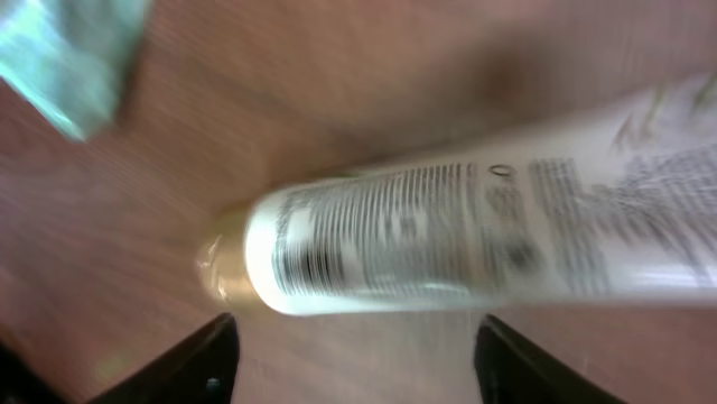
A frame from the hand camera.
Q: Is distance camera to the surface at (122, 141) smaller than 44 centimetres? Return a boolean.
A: true
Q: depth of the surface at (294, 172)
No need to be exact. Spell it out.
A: seventeen centimetres
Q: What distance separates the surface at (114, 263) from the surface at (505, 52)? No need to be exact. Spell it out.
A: twenty-five centimetres
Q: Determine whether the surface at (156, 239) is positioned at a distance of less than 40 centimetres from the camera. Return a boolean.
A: true
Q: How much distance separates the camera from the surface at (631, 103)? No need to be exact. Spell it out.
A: eleven centimetres
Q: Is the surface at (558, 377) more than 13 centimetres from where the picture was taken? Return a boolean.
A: false
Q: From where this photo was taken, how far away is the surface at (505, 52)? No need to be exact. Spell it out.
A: twelve centimetres
